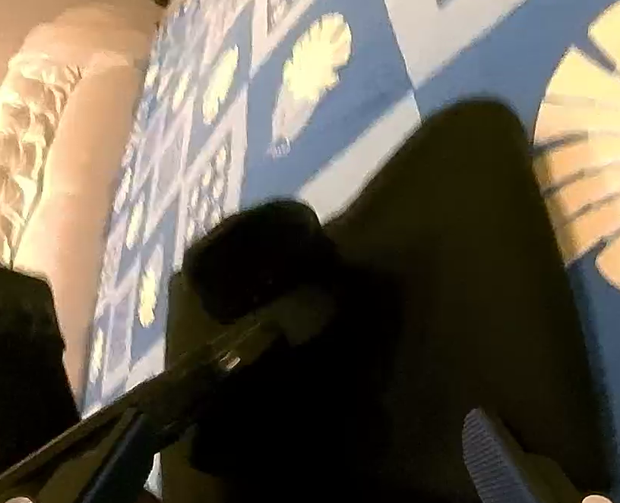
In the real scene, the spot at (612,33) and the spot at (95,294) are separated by 127.3 cm, point to point.
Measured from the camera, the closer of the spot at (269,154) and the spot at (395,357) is the spot at (395,357).
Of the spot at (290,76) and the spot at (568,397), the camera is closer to the spot at (568,397).
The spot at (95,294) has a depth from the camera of 118.5 cm.
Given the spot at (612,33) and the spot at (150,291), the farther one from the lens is the spot at (150,291).
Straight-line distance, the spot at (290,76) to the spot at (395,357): 32.8 cm.
